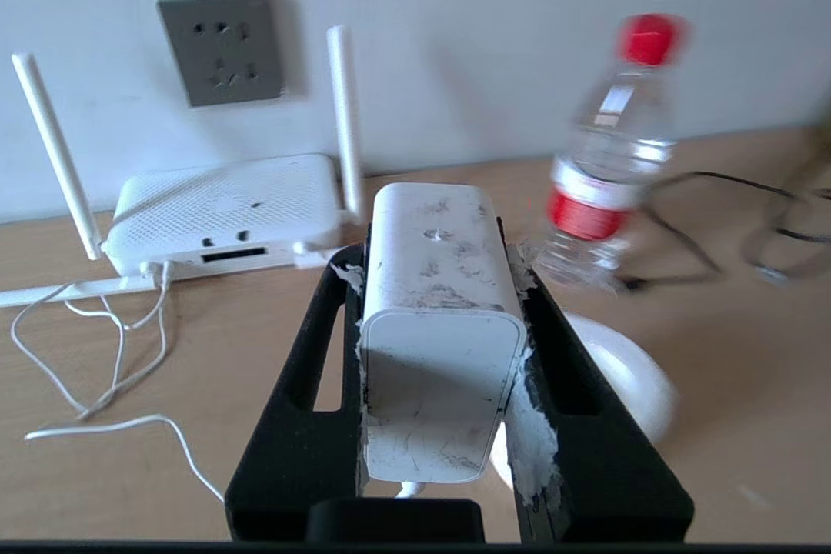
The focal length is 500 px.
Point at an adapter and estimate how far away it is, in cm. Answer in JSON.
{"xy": [439, 308], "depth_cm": 8.5}
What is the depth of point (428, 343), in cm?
8.8
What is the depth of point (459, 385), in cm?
9.4
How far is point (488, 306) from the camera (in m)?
0.085
